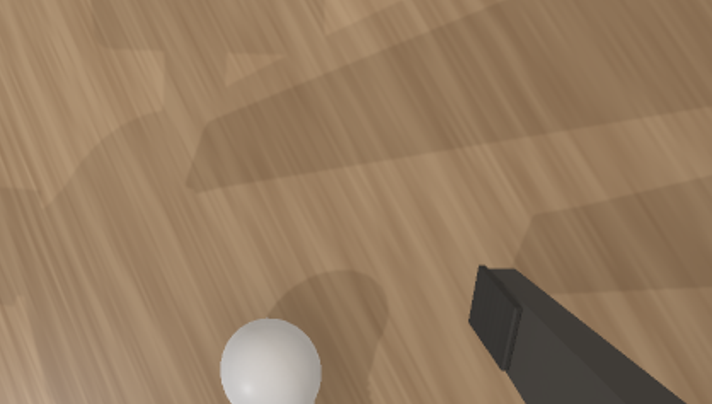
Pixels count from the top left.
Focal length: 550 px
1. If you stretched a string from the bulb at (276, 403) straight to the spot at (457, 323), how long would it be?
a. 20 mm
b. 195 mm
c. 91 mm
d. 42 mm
d
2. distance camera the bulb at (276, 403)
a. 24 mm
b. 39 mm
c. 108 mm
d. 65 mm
c
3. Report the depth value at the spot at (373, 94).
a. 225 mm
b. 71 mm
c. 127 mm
c
